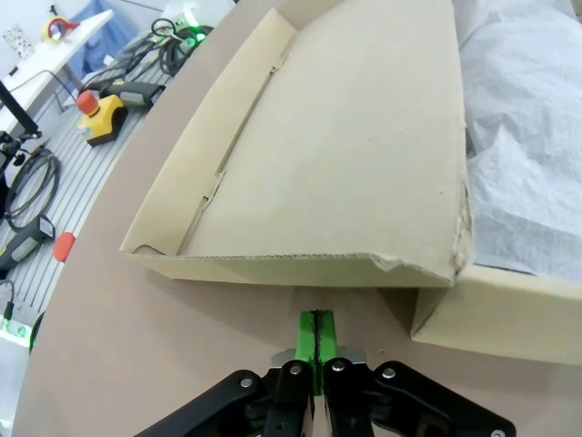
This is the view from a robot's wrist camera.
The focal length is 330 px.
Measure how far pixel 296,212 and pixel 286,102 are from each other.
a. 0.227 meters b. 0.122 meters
b

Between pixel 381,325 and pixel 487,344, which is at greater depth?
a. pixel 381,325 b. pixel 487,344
a

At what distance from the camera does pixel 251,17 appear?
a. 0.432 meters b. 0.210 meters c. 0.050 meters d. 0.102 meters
a

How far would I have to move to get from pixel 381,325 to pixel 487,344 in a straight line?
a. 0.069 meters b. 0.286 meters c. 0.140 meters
a

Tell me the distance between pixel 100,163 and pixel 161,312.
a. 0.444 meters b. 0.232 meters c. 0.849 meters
a

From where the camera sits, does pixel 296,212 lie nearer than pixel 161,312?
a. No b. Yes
b

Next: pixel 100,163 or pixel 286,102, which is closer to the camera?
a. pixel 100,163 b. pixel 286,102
b

